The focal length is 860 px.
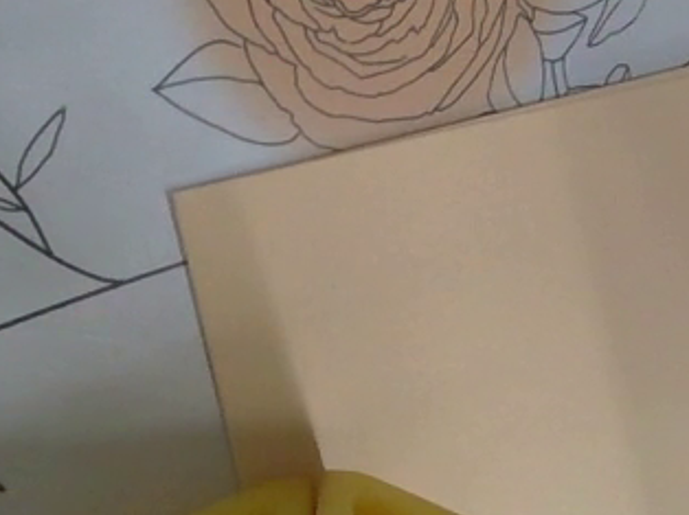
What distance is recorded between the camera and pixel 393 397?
0.325ft

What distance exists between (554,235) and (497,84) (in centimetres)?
2.0

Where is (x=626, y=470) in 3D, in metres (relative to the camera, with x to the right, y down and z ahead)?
(0.036, 0.027, 0.113)

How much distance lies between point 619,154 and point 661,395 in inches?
1.26

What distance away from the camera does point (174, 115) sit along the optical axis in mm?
87

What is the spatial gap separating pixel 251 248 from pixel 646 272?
52mm

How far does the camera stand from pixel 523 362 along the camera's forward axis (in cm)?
10.5

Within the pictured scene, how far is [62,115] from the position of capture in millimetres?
83

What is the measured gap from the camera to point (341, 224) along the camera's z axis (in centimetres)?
9.5

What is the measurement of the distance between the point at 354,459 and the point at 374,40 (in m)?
0.047

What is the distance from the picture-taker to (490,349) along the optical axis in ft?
0.339

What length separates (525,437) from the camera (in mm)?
106

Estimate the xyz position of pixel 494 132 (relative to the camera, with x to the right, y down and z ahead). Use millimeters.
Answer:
(18, -15, 101)

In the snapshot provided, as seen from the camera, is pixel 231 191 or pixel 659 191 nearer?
pixel 231 191

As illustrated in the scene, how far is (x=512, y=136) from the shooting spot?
10.2cm

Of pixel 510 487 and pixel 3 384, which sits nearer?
pixel 3 384

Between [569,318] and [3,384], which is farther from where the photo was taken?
[569,318]

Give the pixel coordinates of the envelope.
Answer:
(593, 336)
